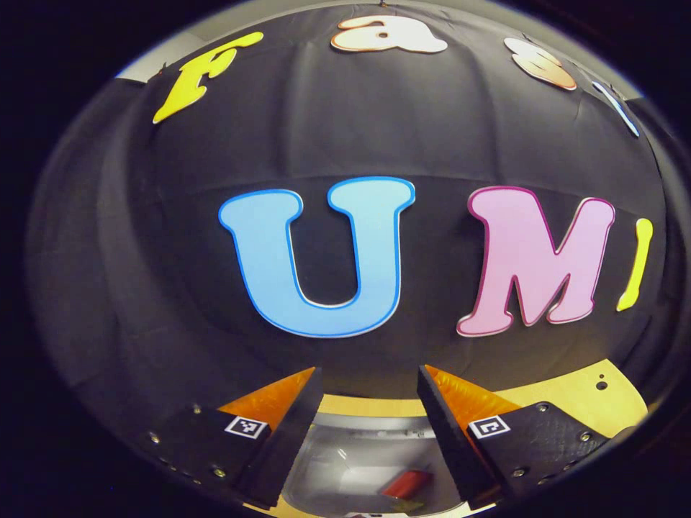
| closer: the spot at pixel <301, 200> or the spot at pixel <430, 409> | The spot at pixel <430, 409> |
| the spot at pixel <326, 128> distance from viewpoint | 32.1 cm |
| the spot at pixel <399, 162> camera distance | 32.2 cm |
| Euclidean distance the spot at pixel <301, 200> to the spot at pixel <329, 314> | 23.0 cm |
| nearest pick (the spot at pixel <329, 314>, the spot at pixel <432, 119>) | The spot at pixel <432, 119> |
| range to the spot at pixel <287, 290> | 40.4 cm |
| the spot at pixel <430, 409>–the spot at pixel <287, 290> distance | 34.5 cm |
